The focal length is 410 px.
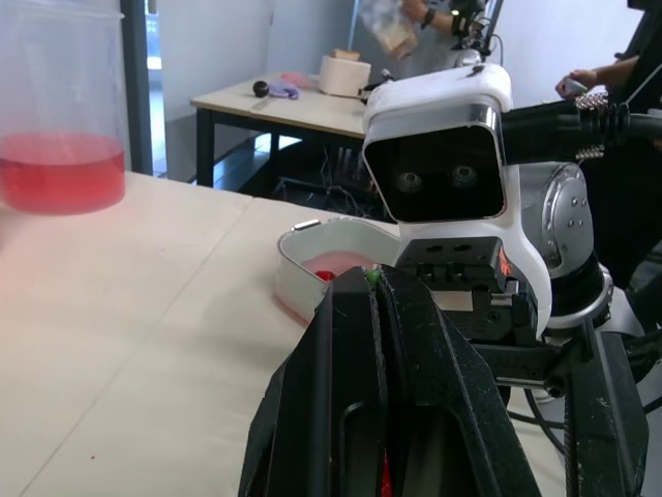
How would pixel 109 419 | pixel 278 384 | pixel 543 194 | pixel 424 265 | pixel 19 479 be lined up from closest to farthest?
pixel 278 384 → pixel 424 265 → pixel 543 194 → pixel 19 479 → pixel 109 419

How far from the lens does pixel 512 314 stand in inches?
5.33

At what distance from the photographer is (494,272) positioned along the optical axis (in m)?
0.130

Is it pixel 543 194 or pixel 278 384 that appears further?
pixel 543 194

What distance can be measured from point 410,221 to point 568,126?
5.7cm

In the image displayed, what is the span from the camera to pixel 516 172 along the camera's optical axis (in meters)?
0.133

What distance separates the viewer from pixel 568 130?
0.382ft

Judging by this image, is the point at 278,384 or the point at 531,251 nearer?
the point at 278,384

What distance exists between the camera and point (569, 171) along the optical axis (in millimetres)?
214

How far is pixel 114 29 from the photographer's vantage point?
536mm

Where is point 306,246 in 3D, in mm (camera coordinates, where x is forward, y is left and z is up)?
(517, 33, 7)

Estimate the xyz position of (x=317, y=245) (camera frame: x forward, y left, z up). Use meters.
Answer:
(0.530, 0.020, 0.008)

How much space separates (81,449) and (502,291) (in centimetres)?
30.7

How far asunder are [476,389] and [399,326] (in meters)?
0.015

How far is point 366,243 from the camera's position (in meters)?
0.537

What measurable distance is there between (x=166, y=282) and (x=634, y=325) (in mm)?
449

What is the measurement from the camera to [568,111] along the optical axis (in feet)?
0.382

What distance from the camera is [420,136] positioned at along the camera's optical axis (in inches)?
4.78

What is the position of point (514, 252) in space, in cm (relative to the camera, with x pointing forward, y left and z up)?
(14.3, -6.4, 0.0)

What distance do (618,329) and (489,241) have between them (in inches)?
8.18

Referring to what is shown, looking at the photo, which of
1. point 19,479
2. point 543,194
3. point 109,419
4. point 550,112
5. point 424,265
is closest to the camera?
point 550,112

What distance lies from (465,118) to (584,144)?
0.037 meters

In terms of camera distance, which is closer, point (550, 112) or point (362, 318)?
point (362, 318)
